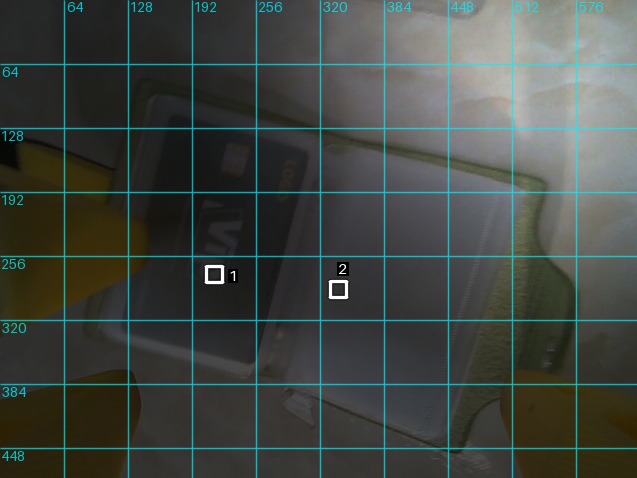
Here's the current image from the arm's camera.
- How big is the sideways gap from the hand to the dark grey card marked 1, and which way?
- left 4.0cm
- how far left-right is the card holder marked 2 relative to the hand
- right 0.7cm
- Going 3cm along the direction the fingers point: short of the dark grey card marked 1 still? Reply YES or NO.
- YES
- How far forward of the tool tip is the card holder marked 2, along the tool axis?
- approx. 6.0cm
